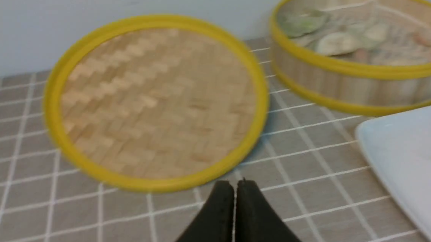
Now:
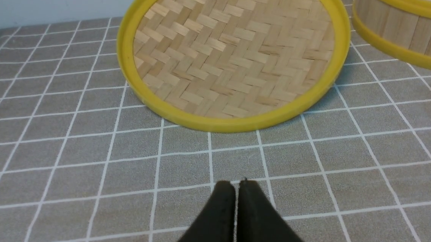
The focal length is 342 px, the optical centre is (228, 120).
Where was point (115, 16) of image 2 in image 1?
[40, 71]
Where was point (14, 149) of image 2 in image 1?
out of view
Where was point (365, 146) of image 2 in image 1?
[292, 195]
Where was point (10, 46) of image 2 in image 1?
out of view
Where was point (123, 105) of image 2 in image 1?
[58, 172]
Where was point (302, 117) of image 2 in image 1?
[235, 170]
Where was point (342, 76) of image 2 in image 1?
[267, 125]
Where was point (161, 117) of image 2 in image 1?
[99, 182]
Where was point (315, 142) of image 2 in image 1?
hidden
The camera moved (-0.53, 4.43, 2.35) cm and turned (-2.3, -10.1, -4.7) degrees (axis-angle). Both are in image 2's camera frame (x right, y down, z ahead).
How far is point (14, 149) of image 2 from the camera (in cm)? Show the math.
In image 1: out of view, so can't triangulate
Depth by eye ≈ 32.7 cm
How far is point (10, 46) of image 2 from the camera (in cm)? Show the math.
In image 1: out of view, so can't triangulate
Depth by eye ≈ 47.9 cm
